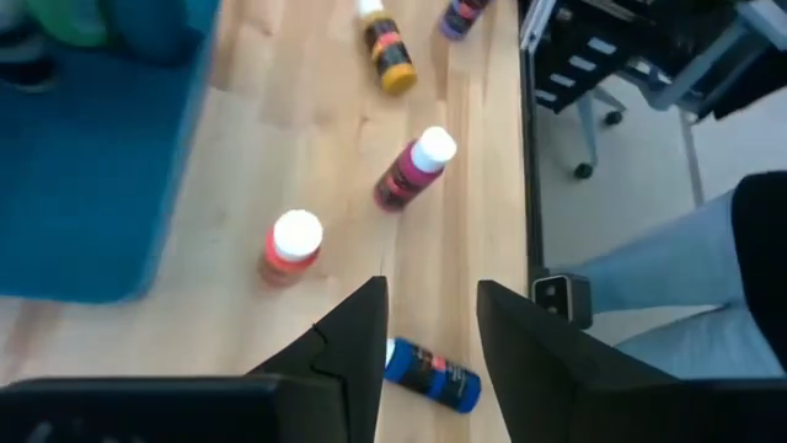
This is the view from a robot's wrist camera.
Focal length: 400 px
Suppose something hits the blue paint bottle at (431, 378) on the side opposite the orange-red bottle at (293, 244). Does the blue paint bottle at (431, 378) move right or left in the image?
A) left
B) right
A)
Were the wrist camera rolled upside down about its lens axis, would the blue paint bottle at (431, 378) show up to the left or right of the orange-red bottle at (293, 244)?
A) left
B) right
A)
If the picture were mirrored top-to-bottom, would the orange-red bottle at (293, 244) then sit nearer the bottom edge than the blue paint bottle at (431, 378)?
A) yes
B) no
A)
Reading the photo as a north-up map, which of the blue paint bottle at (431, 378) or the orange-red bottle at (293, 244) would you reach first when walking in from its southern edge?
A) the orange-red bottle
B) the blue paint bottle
B)
